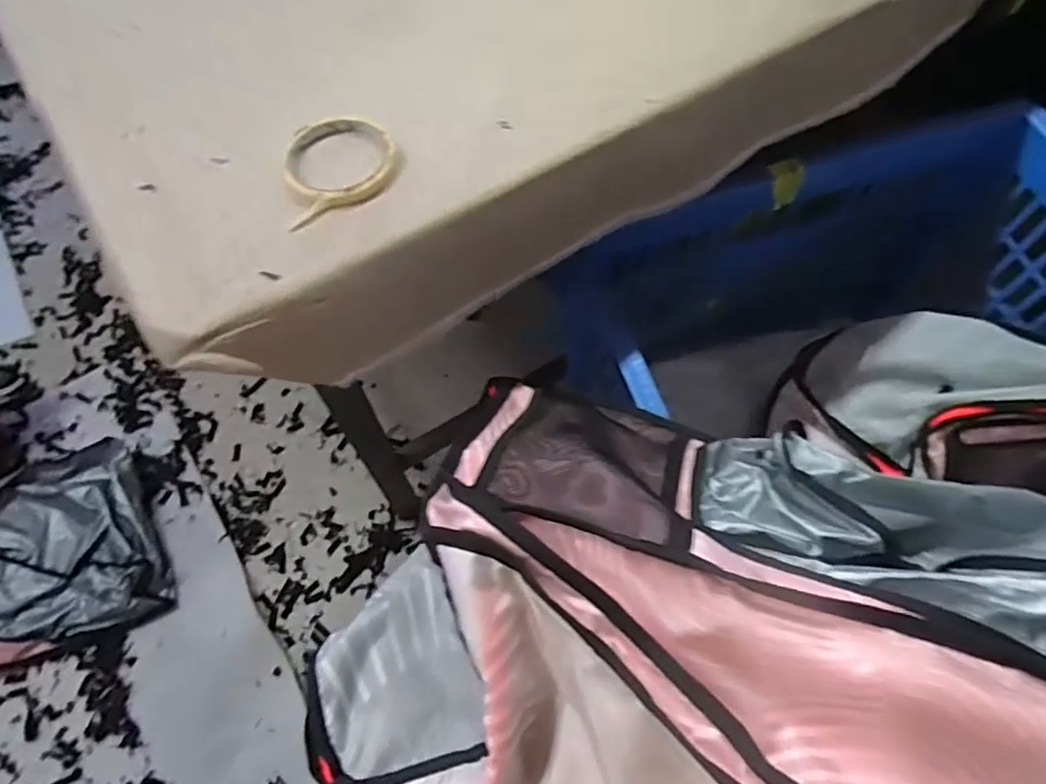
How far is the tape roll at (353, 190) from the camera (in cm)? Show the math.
Endpoints: (283, 168), (399, 168)
Actual size ≈ 9.6 cm
Apparent size = 399 − 283 = 116 px
Focal length ≈ 640 px
Distance from the camera = focal length × actual size / apparent size = 640 × 9.6 / 116 = 53.0 cm
